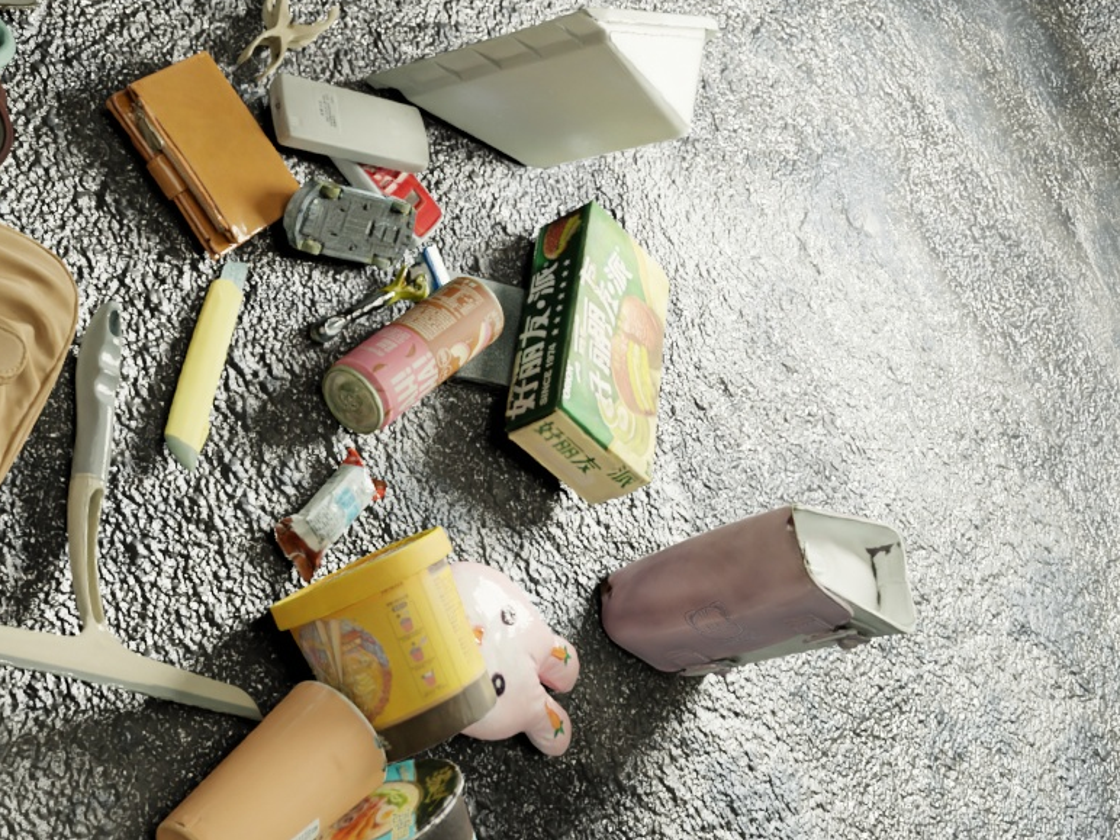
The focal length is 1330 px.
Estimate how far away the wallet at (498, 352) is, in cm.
107.5
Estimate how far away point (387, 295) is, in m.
0.99
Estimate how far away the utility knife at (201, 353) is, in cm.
88.1
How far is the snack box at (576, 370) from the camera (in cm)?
109.7
